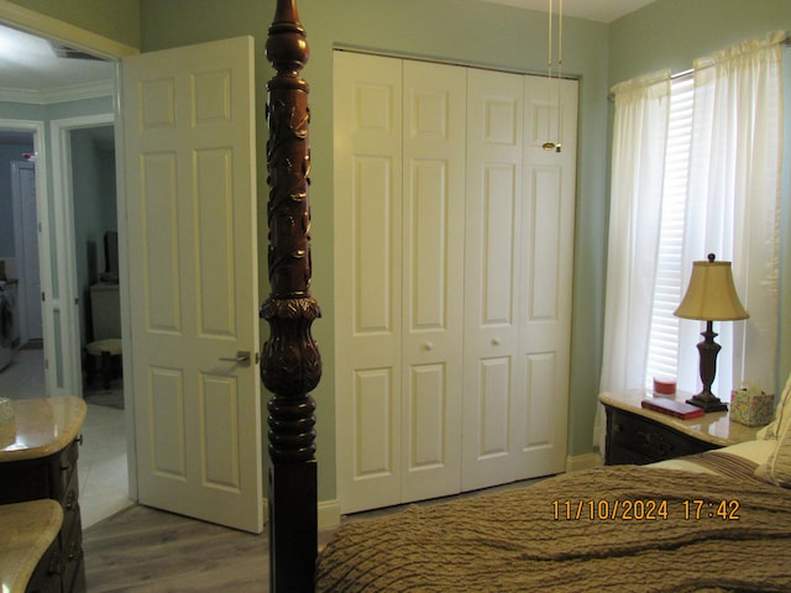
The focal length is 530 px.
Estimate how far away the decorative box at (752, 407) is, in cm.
201.2
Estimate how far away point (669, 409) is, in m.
2.194
